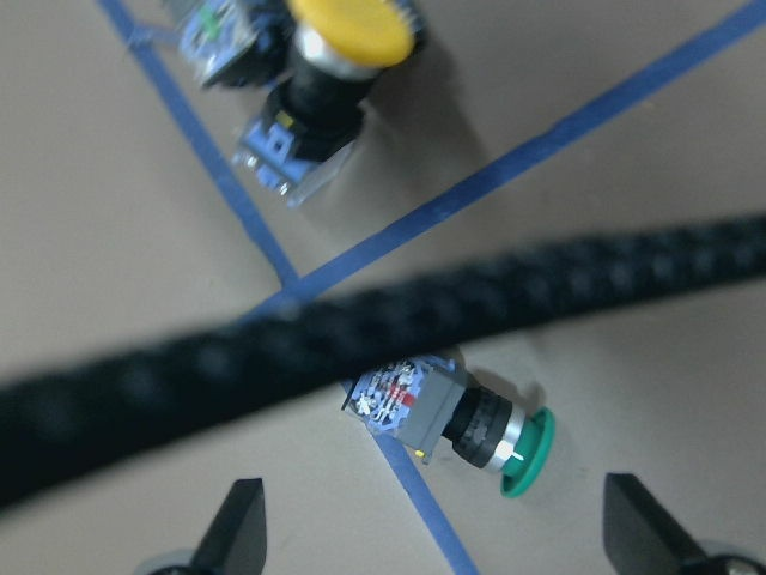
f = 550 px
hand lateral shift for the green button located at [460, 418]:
right: 0.6 in
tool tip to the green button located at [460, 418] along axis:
2.1 in
